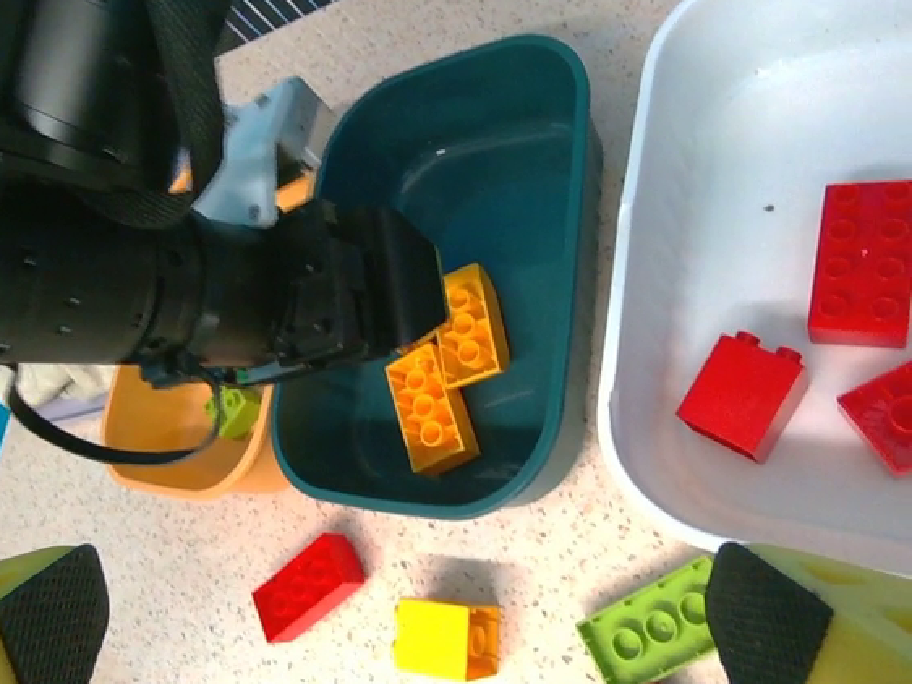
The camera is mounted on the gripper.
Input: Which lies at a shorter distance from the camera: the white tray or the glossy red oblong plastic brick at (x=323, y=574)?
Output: the white tray
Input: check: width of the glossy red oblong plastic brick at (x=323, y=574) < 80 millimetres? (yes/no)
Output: yes
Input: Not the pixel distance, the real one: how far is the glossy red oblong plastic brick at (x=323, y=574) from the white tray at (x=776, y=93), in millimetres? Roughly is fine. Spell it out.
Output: three hundred thirty-five millimetres
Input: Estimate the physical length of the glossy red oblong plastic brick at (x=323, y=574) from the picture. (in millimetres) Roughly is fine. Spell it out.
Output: sixty-eight millimetres
